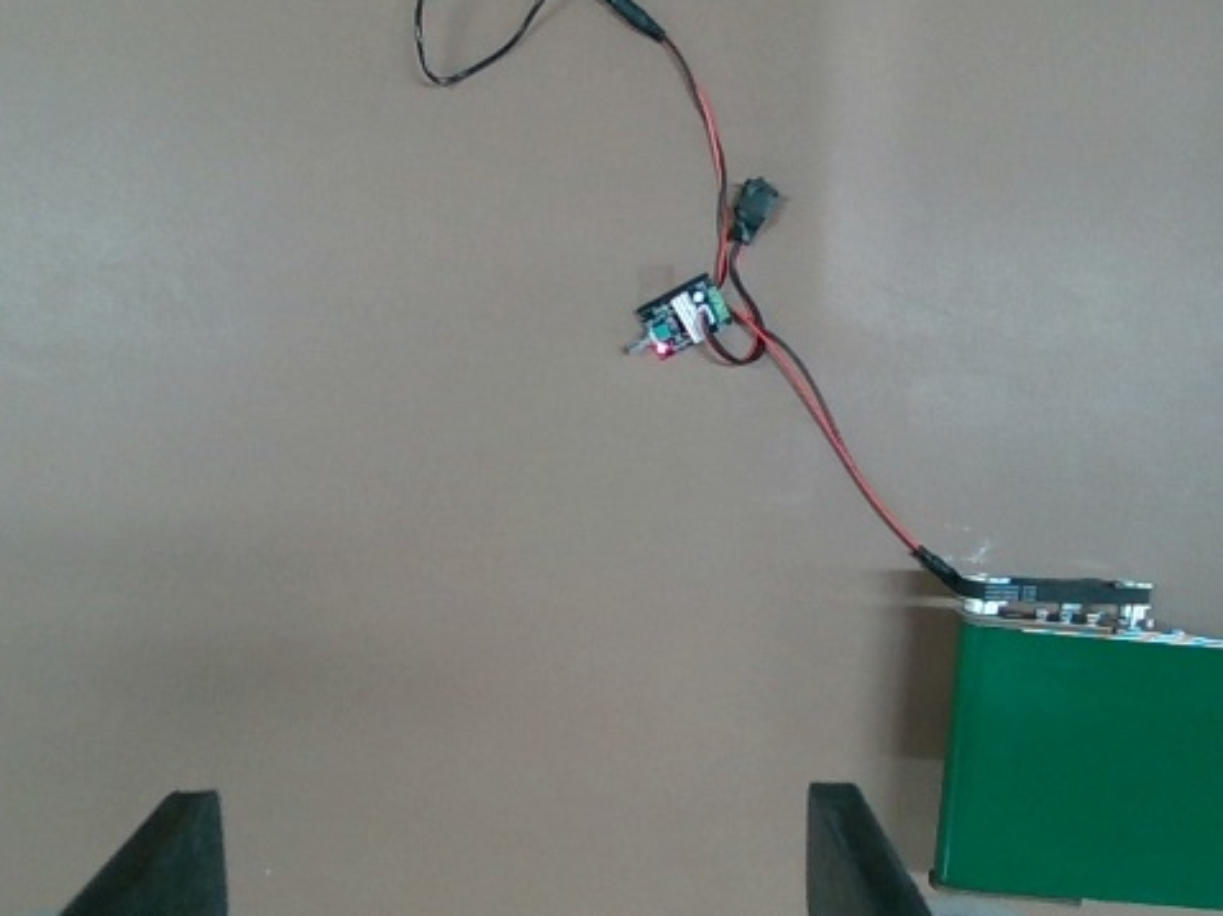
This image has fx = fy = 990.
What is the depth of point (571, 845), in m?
0.621
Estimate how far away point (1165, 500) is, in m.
0.614
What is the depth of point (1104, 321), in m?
0.611
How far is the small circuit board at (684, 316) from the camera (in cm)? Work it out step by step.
Real size ≈ 6.2 cm
Edges: (631, 343), (722, 298)
Size in pixels = √((722 − 631)² + (343 − 298)²) = 102 px
Distance from the camera = focal length × real size ÷ size in pixels = 990 × 6.2 ÷ 102 = 60.2 cm
